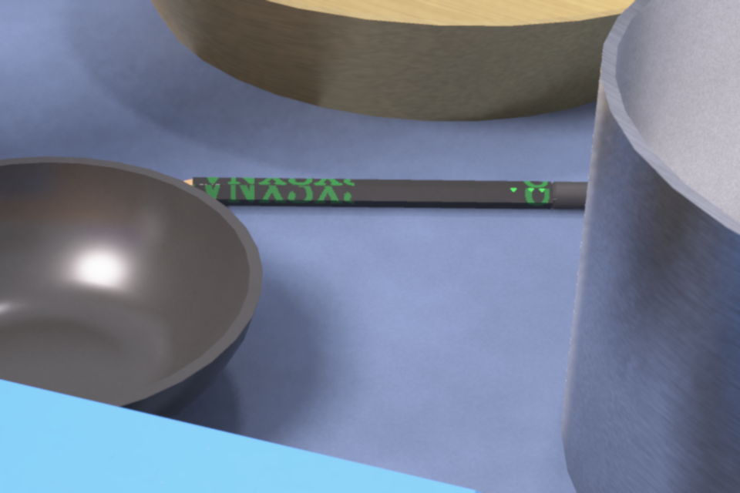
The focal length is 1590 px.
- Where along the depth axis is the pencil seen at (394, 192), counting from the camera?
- 0.453 m or so.
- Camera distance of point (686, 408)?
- Estimated at 0.306 m.
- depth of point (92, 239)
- 0.409 m from the camera.
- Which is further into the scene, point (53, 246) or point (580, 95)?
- point (580, 95)
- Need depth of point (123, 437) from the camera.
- That's 0.283 m.
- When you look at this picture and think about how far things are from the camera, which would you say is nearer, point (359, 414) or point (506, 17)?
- Point (359, 414).
